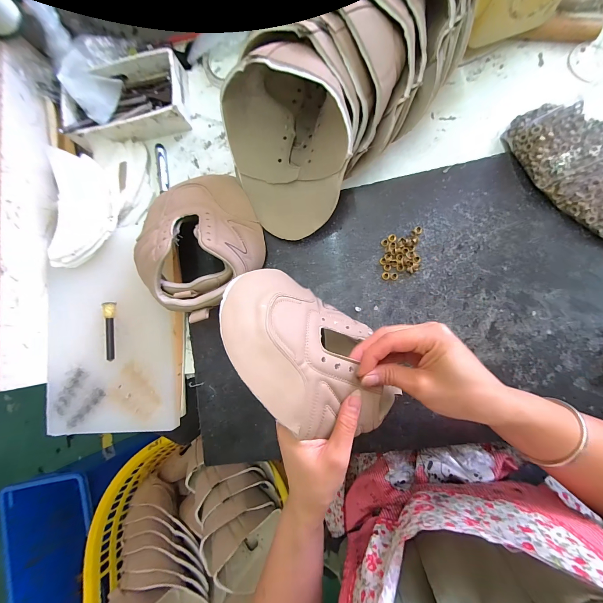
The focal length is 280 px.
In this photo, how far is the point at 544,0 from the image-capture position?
1.033 feet

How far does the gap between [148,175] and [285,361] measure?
39.2cm

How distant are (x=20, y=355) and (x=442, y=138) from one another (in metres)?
0.655

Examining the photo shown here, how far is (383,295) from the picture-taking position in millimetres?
363

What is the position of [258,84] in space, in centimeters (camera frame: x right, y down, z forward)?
(-5.2, -26.5, 34.1)

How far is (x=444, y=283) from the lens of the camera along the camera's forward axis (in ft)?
1.158

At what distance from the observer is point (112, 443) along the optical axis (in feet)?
3.961

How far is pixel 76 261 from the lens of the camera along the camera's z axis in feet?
1.346

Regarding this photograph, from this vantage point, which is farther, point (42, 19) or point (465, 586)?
point (42, 19)

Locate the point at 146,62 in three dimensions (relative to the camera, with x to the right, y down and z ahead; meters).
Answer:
(-0.234, -0.359, 0.422)

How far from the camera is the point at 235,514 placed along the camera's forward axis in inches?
24.03

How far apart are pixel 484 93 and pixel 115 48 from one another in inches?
21.49

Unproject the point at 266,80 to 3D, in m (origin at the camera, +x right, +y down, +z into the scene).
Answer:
(-0.043, -0.272, 0.345)

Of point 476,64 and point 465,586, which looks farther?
point 476,64

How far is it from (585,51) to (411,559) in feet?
1.997

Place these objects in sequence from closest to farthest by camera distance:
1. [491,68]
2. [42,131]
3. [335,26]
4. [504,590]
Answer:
[504,590]
[335,26]
[491,68]
[42,131]

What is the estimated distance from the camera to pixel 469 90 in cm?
38.2

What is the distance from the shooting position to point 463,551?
0.670 ft

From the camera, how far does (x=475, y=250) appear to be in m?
0.350

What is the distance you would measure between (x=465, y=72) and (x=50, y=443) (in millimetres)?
1861

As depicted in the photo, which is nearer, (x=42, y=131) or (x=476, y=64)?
(x=476, y=64)

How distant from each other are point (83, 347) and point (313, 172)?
414 millimetres

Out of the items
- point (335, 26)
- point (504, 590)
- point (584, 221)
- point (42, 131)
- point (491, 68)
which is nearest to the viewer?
point (504, 590)
